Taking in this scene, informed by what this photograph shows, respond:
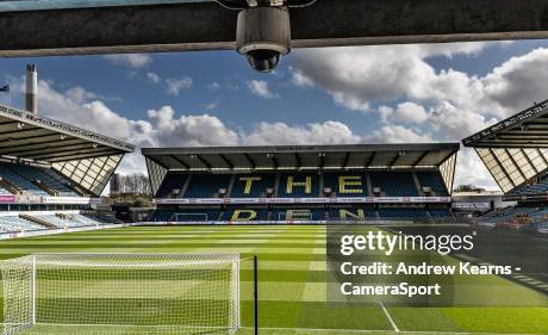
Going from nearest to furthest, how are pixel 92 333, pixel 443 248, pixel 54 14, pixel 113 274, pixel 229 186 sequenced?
pixel 54 14 → pixel 443 248 → pixel 92 333 → pixel 113 274 → pixel 229 186

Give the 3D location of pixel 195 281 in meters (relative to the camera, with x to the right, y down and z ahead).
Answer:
(-2.62, 3.84, 14.56)

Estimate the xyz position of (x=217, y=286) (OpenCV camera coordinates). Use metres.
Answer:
(-1.78, 3.75, 13.66)

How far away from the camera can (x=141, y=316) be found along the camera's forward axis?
10.4 metres

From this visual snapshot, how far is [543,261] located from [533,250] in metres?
4.25

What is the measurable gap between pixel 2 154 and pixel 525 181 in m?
63.1

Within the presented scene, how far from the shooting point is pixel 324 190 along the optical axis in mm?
61094

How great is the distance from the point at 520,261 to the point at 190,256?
14524mm

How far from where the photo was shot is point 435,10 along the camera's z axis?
3.69 m

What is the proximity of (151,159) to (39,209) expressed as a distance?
50.5 feet

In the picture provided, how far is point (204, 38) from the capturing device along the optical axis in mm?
3844

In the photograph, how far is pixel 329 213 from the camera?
5855 cm

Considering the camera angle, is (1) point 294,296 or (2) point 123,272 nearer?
(1) point 294,296

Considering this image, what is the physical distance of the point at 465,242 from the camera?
6644 millimetres

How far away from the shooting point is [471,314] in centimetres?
1057

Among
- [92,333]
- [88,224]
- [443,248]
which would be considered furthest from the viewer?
[88,224]

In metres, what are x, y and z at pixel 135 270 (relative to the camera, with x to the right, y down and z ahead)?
(-5.63, 4.15, 17.52)

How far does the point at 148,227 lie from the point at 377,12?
5391 cm

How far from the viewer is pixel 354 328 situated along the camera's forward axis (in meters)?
9.40

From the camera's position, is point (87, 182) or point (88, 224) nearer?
point (88, 224)

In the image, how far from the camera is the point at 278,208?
201 feet

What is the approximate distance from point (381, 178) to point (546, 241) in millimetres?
33802
